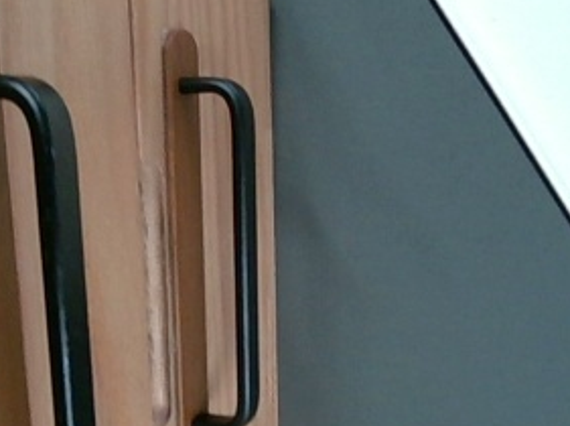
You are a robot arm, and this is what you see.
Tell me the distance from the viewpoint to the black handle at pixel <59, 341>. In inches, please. The estimated depth of the black handle at pixel <59, 341> from the camera is 8.5 inches.
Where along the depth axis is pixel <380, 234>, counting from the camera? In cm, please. Measured from the camera, pixel <380, 234> is 47.0 centimetres away.
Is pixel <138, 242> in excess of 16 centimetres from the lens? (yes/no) Yes
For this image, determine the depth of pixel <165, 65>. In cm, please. The distance between the lens and pixel <165, 65> is 34.5 centimetres.
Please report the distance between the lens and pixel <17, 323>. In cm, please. Relative to the camera, pixel <17, 323> sits at a depth of 23.8 centimetres.
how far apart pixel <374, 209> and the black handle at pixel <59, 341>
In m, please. In the real scene, pixel <374, 209> and the black handle at pixel <59, 341> are separated by 0.280 metres, point to point.
